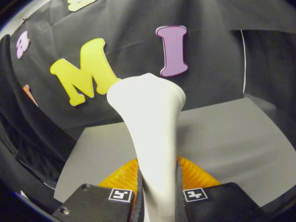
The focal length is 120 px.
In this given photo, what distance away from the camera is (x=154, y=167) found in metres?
0.11

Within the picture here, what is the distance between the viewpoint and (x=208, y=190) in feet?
0.20

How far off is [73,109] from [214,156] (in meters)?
0.81

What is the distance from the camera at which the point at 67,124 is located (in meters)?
0.79

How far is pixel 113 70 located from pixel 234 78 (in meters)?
0.65

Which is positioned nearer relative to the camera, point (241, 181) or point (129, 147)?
point (241, 181)

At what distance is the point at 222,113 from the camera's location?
0.26m

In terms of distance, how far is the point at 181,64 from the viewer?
22.82 inches

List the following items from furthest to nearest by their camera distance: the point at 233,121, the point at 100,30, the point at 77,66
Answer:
the point at 77,66 > the point at 100,30 > the point at 233,121

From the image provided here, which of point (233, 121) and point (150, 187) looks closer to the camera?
point (150, 187)

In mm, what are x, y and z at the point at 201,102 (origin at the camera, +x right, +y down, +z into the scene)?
(314, -60, 688)

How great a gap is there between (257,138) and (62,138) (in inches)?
18.50

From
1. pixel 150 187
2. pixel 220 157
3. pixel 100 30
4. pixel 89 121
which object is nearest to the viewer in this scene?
pixel 150 187

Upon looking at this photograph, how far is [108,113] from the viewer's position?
28.69 inches

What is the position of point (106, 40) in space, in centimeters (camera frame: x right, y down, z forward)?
(-20.8, -37.6, 47.5)

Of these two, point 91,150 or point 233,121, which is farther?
point 91,150

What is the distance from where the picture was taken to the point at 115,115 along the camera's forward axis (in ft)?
2.43

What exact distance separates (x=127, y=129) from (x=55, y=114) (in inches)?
30.50

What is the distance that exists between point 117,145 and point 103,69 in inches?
17.94

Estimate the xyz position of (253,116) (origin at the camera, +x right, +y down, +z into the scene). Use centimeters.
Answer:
(24.0, 1.7, 21.0)

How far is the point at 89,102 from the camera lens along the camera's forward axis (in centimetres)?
68.1

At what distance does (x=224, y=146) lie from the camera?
7.12 inches

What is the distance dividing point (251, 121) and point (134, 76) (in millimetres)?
546
